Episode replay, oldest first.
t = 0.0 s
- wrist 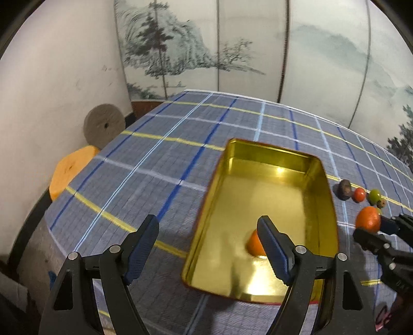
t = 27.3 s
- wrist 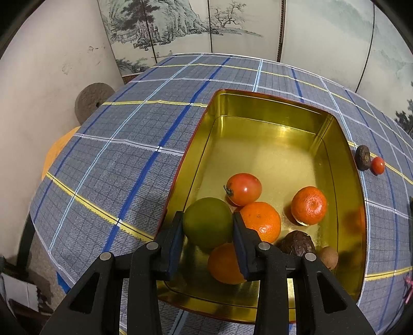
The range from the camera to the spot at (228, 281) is 9.8 cm.
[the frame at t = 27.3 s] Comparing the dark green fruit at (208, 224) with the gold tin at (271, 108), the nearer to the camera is the dark green fruit.
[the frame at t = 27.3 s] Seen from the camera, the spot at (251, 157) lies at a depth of 18.7 cm.
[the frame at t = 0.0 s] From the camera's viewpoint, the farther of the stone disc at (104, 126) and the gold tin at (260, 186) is the stone disc.
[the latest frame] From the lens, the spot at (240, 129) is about 21.2 cm away.
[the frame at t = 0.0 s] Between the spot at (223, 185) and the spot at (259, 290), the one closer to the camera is the spot at (259, 290).
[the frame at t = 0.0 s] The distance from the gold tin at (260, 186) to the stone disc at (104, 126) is 153.3 cm.
